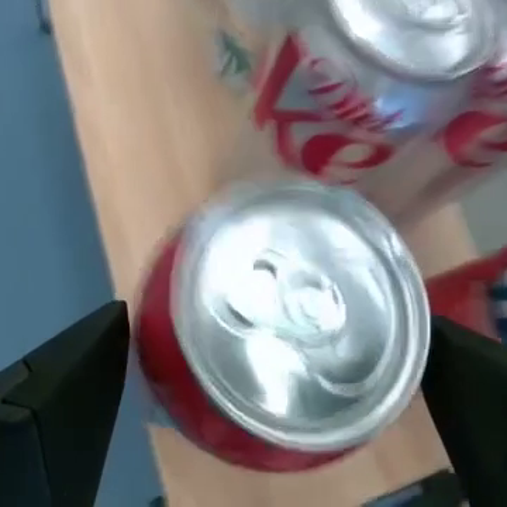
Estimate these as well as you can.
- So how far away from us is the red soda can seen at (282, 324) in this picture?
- around 7.7 centimeters
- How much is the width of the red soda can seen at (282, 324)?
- around 5.5 centimeters
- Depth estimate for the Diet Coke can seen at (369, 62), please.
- around 12.3 centimeters
